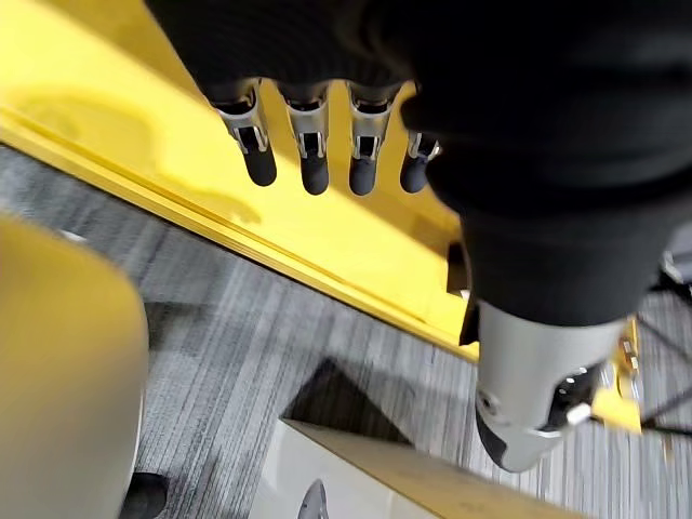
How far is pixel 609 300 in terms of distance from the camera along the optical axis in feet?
0.21

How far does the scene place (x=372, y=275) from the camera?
52.8 centimetres

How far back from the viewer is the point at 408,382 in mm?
791

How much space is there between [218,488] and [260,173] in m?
0.60

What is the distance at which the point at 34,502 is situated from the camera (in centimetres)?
11.1

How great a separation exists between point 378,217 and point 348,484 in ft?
1.25

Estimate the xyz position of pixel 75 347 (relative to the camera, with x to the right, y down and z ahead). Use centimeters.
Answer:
(-11.9, 3.4, 13.9)

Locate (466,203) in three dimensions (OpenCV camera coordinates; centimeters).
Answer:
(2.1, -1.2, 6.3)

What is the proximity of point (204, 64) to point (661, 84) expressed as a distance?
8.2cm

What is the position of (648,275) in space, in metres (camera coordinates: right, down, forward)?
(0.055, 0.001, 0.063)

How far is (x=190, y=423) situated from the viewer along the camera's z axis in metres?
0.55

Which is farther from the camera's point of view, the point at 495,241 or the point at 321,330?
the point at 321,330

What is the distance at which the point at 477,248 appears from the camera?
0.07m

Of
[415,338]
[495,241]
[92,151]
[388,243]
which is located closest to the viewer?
[495,241]

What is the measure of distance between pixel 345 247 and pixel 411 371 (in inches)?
17.07

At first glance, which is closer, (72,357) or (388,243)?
(72,357)

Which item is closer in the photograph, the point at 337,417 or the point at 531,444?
the point at 531,444

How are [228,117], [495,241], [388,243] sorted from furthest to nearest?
1. [388,243]
2. [228,117]
3. [495,241]

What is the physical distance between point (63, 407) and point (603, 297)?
184mm

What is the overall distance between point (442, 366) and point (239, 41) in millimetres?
886

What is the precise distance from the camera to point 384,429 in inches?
28.77

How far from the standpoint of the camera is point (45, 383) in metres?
0.13

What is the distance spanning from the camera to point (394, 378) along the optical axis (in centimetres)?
77.2
